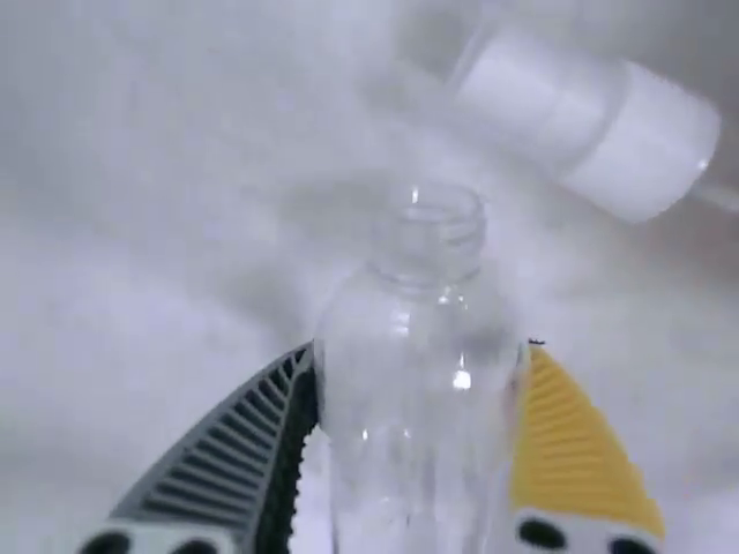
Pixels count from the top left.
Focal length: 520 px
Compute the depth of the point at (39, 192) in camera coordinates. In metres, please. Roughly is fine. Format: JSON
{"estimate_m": 0.12}

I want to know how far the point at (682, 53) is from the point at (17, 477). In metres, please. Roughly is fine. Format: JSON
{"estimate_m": 0.21}

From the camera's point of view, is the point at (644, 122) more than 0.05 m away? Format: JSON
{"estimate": true}

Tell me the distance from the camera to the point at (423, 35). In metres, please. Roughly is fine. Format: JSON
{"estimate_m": 0.10}

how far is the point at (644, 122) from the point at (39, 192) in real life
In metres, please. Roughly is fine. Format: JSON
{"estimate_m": 0.13}

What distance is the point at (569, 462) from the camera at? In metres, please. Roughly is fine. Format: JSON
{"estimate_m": 0.09}

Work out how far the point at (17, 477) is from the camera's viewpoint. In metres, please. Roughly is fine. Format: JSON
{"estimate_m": 0.16}

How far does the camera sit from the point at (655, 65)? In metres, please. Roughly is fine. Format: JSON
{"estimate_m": 0.10}

